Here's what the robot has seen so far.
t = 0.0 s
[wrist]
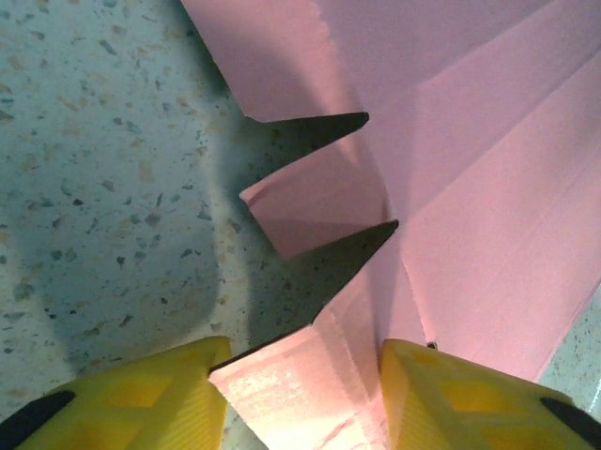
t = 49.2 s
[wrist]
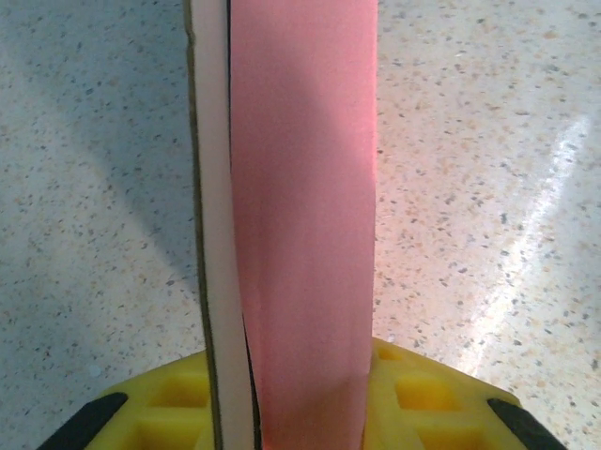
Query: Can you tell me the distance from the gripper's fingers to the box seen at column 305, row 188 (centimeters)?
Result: 4.7 centimetres.
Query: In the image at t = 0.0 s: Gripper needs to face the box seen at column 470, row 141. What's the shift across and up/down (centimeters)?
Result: Right by 4.8 centimetres; up by 4.6 centimetres.
